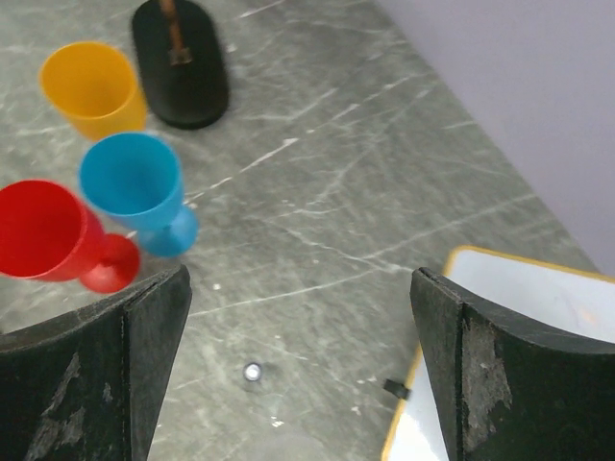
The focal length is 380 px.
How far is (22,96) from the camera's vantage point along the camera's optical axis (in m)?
0.501

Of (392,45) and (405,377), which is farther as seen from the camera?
(392,45)

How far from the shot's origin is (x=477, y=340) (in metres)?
0.092

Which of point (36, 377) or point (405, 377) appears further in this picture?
point (405, 377)

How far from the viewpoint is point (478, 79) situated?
572mm

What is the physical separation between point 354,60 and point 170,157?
38.1 cm

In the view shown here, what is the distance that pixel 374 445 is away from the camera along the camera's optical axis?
1.484 ft

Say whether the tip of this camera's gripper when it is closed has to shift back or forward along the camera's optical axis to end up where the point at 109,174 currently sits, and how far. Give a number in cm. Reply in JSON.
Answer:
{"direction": "forward", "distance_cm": 20.8}

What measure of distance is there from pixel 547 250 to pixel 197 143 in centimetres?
53.8

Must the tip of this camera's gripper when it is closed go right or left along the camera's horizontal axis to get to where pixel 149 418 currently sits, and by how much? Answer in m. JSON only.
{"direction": "left", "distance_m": 0.045}

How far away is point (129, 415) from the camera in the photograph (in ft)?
0.318

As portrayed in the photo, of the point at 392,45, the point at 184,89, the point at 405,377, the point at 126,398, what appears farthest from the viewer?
the point at 392,45

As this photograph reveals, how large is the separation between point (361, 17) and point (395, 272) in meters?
0.433

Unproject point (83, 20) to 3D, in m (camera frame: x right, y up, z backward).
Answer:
(-0.340, 0.304, -0.548)

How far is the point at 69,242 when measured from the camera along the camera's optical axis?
389mm

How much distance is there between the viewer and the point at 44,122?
0.497 meters

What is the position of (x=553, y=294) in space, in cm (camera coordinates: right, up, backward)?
(28.0, -7.8, -43.9)

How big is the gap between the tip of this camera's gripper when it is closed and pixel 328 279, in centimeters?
35.5

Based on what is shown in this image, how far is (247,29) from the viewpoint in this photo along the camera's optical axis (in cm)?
59.0

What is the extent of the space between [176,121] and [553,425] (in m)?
0.533

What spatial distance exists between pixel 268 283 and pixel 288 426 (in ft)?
0.561

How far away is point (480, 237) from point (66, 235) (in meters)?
0.527

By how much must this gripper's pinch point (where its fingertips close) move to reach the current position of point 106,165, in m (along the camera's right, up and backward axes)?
(-0.192, 0.075, -0.201)

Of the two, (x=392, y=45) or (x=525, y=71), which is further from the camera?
(x=392, y=45)

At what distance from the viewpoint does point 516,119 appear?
0.553m

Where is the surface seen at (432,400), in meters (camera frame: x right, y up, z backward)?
(0.137, -0.202, -0.437)

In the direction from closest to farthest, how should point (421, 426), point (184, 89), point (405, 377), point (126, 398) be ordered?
1. point (126, 398)
2. point (421, 426)
3. point (405, 377)
4. point (184, 89)
